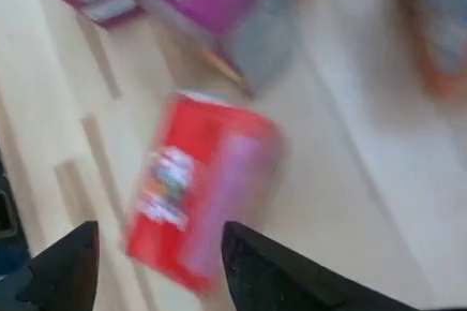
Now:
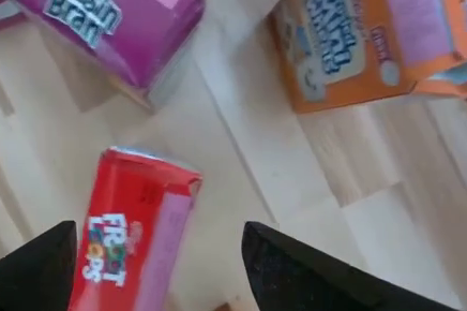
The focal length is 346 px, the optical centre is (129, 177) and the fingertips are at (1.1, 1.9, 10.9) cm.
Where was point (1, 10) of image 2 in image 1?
[118, 2]
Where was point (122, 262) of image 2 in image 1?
[182, 202]
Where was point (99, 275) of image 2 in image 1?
[160, 213]
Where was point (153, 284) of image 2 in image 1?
[211, 230]
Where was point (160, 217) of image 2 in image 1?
[222, 158]
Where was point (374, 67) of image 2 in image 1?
out of view
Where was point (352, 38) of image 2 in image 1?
out of view
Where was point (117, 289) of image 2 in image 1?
[176, 231]
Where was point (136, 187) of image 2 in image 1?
[199, 124]
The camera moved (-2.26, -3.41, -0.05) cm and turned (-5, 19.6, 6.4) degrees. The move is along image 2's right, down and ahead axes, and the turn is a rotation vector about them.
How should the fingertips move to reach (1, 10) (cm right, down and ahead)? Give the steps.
Match in image 1: (118, 2)
Lens distortion: small
With the camera's turn undone = (118, 2) rotated by (5, -19.6, -6.4) degrees = (-36, -46)
Shift in y = -46 - 10 = -56 px
Pixels from centre = -46 - 177 = -223 px
Depth = (focal length * move down - pixels from centre * move ahead) / shift = (346 * (-3.41) - (-223) * (-0.05)) / (-56) = (-1179.86 - 11.15) / (-56) = -1191.01 / (-56) = 21.3 cm
Right of the camera = (x - centre x) * depth / focal length = (1 - 129) * 21.3 / 346 = -7.9 cm
Down from the camera = (y - centre y) * depth / focal length = (10 - 177) * 21.3 / 346 = -10.3 cm
From the fingertips = (right, down, depth) - fingertips = (-7.9, -10.3, 21.3) - (1.1, 1.9, 10.9) = (-9.0, -12.2, 10.4) cm
If I closed now, would that point be between the fingertips? no
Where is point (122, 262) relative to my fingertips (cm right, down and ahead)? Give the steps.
Match in image 1: (182, 202)
Lens distortion: small
With the camera's turn undone = (182, 202) rotated by (5, -19.6, -6.4) degrees = (63, 172)
Shift in y = 172 - 262 = -90 px
Pixels from centre = 172 - 177 = -5 px
Depth = (focal length * move down - pixels from centre * move ahead) / shift = (346 * (-3.41) - (-5) * (-0.05)) / (-90) = (-1179.86 - 0.25) / (-90) = -1180.11 / (-90) = 13.1 cm
Right of the camera = (x - centre x) * depth / focal length = (122 - 129) * 13.1 / 346 = -0.3 cm
Down from the camera = (y - centre y) * depth / focal length = (262 - 177) * 13.1 / 346 = 3.2 cm
From the fingertips = (right, down, depth) - fingertips = (-0.3, 3.2, 13.1) - (1.1, 1.9, 10.9) = (-1.4, 1.3, 2.2) cm
If I closed now, would that point be between the fingertips? no
